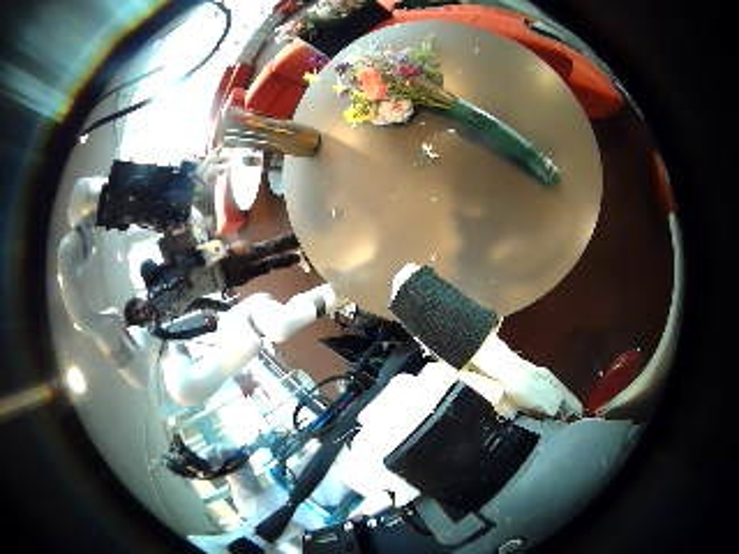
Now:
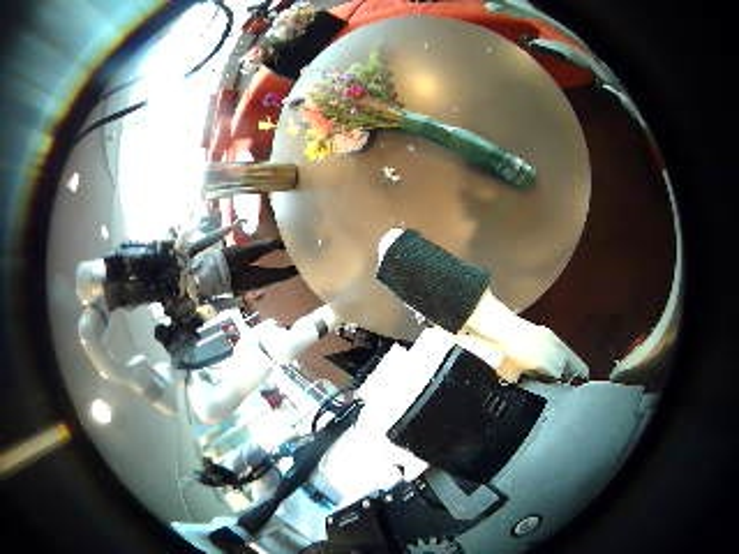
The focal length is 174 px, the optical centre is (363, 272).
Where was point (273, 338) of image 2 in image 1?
[265, 313]
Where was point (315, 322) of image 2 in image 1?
[313, 299]
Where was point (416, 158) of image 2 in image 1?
[456, 140]
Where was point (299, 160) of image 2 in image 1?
[323, 128]
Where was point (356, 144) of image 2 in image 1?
[401, 115]
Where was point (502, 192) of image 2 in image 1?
[528, 188]
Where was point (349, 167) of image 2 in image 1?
[382, 139]
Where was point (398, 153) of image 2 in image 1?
[438, 133]
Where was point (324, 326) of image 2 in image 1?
[322, 306]
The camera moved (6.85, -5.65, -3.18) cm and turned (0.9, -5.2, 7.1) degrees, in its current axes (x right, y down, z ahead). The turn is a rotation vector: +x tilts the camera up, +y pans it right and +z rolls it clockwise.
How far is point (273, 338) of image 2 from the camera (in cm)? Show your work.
Match in image 1: (265, 313)
Lens distortion: too large to triangulate
Depth ~ 48.1 cm
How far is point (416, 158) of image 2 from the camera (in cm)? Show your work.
Match in image 1: (456, 140)
Lens distortion: too large to triangulate
Depth ~ 27.9 cm
